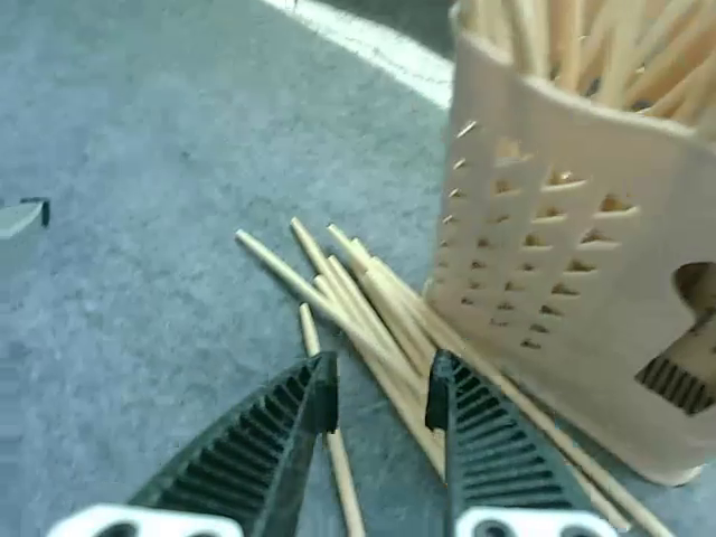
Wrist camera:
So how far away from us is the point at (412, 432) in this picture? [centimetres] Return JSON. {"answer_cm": 22.4}
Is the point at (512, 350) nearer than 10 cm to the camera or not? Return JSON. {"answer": false}
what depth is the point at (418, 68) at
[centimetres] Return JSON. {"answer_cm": 38.3}
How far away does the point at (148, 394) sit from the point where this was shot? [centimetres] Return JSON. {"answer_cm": 23.4}
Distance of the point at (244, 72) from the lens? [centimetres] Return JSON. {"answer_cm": 37.5}
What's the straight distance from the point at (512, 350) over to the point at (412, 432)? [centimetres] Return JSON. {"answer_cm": 5.8}
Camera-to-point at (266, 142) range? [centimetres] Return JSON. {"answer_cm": 33.1}
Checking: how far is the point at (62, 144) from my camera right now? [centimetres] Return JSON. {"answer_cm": 32.7}
